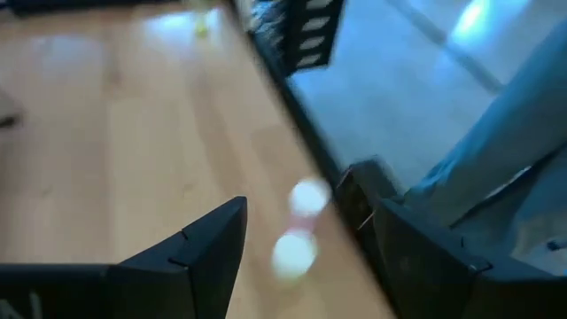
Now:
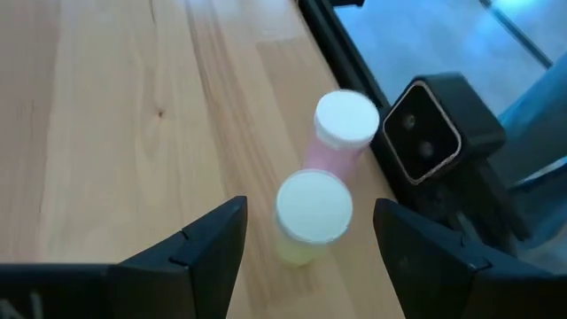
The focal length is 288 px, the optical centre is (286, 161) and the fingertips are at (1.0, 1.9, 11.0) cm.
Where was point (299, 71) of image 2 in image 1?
[282, 152]
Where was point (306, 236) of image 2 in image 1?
[291, 273]
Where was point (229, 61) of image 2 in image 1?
[231, 146]
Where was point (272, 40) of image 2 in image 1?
[262, 126]
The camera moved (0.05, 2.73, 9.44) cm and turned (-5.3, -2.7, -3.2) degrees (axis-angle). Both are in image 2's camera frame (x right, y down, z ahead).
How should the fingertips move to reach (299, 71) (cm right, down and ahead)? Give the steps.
Match in image 1: (282, 152)
Lens distortion: small
With the camera's turn undone = (282, 152) rotated by (5.3, 2.7, 3.2) degrees = (297, 125)
Parallax in y = 125 - 71 = 54 px
Pixels from centre = 125 - 161 = -36 px
Depth = (focal length * move down - pixels from centre * move ahead) / parallax = (288 * 2.73 - (-36) * 9.44) / 54 = (786.24 - (-339.84)) / 54 = 1126.08 / 54 = 20.9 cm
Right of the camera = (x - centre x) * depth / focal length = (299 - 286) * 20.9 / 288 = 0.9 cm
Down from the camera = (y - centre y) * depth / focal length = (71 - 161) * 20.9 / 288 = -6.5 cm
From the fingertips = (right, down, depth) - fingertips = (0.9, -6.5, 20.9) - (1.0, 1.9, 11.0) = (-0.1, -8.4, 9.9) cm
Is that point where the fingertips would close? no
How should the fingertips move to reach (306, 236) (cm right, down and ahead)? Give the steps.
Match in image 1: (291, 273)
Lens distortion: small, but there's too little parallax to triangulate reliably
Estimated depth: about 9.3 cm
Right of the camera = (x - centre x) * depth / focal length = (306 - 286) * 9.3 / 288 = 0.6 cm
Down from the camera = (y - centre y) * depth / focal length = (236 - 161) * 9.3 / 288 = 2.4 cm
From the fingertips = (right, down, depth) - fingertips = (0.6, 2.4, 9.3) - (1.0, 1.9, 11.0) = (-0.4, 0.5, -1.7) cm
Is that point where the fingertips would close? yes
